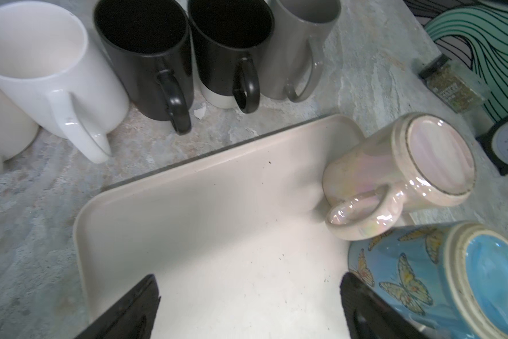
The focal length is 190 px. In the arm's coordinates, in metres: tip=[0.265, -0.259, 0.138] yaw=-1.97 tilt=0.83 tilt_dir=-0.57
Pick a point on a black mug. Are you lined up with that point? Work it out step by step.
Black mug: pixel (142, 25)
Spot straight below the gripper: (225, 264)
Error right in the image ≈ -0.102 m
Error up in the image ≈ 0.225 m
Image right, in the arm's axes = (cos(yaw), sin(yaw)) = (cos(-1.97), sin(-1.97)) = (-0.389, -0.921)
Image up, in the arm's axes = (-sin(yaw), cos(yaw)) = (0.921, -0.389)
Move = error right × image right + error up × image up = -0.102 × (-0.389, -0.921) + 0.225 × (0.921, -0.389) = (0.247, 0.006) m
Goal = tip + move = (0.265, -0.259) + (0.247, 0.006) = (0.512, -0.253) m
Distance to move = √(0.247² + 0.006²) = 0.247 m
Lined up (within 0.02 m)? 0.247 ≥ 0.02, so no
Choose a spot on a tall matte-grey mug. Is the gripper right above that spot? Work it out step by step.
Tall matte-grey mug: pixel (303, 21)
Spot straight below the gripper: (225, 264)
Error right in the image ≈ 0.060 m
Error up in the image ≈ 0.212 m
Image right, in the arm's axes = (cos(yaw), sin(yaw)) = (cos(-1.97), sin(-1.97)) = (-0.389, -0.921)
Image up, in the arm's axes = (-sin(yaw), cos(yaw)) = (0.921, -0.389)
Move = error right × image right + error up × image up = 0.060 × (-0.389, -0.921) + 0.212 × (0.921, -0.389) = (0.172, -0.138) m
Goal = tip + move = (0.265, -0.259) + (0.172, -0.138) = (0.437, -0.397) m
Distance to move = √(0.172² + (-0.138)²) = 0.221 m
Lined up (within 0.02 m)? 0.221 ≥ 0.02, so no
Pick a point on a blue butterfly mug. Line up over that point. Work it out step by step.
Blue butterfly mug: pixel (448, 273)
Spot straight below the gripper: (225, 264)
Error right in the image ≈ 0.155 m
Error up in the image ≈ -0.001 m
Image right, in the arm's axes = (cos(yaw), sin(yaw)) = (cos(-1.97), sin(-1.97)) = (-0.389, -0.921)
Image up, in the arm's axes = (-sin(yaw), cos(yaw)) = (0.921, -0.389)
Move = error right × image right + error up × image up = 0.155 × (-0.389, -0.921) + (-0.001) × (0.921, -0.389) = (-0.061, -0.142) m
Goal = tip + move = (0.265, -0.259) + (-0.061, -0.142) = (0.204, -0.401) m
Distance to move = √((-0.061)² + (-0.142)²) = 0.155 m
Lined up before moving (within 0.02 m)? 0.155 ≥ 0.02, so no
